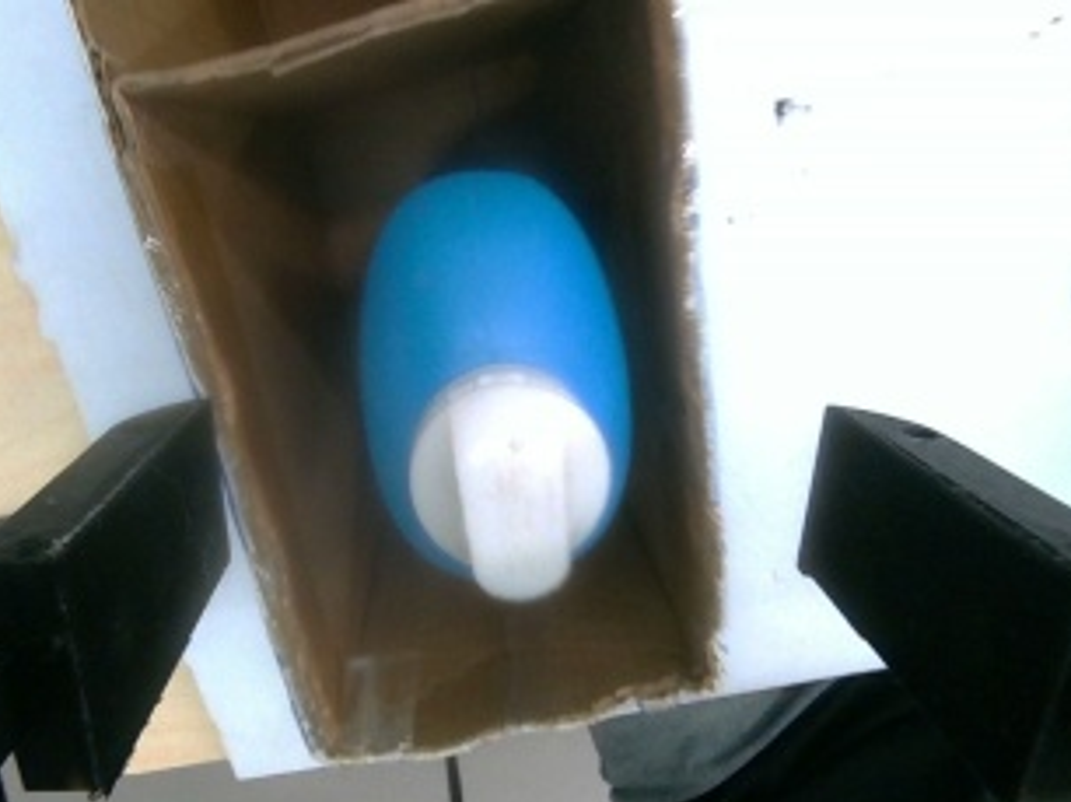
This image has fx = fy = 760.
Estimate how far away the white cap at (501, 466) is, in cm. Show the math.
Actual size ≈ 3.2 cm
Edge pixels: (435, 401), (579, 544)
Apparent size = √((579 − 435)² + (544 − 401)²) = 203 px
Distance from the camera = focal length × actual size ÷ apparent size = 760 × 3.2 ÷ 203 = 12.0 cm
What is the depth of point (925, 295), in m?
0.299
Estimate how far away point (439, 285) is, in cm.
14.1
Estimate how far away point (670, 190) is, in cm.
13.6
